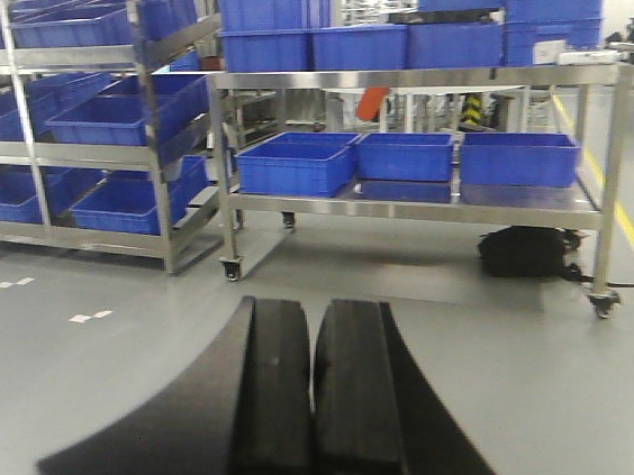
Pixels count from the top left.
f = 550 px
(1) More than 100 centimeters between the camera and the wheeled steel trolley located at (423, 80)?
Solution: Yes.
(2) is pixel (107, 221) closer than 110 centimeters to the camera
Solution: No.
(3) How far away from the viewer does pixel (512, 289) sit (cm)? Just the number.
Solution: 215
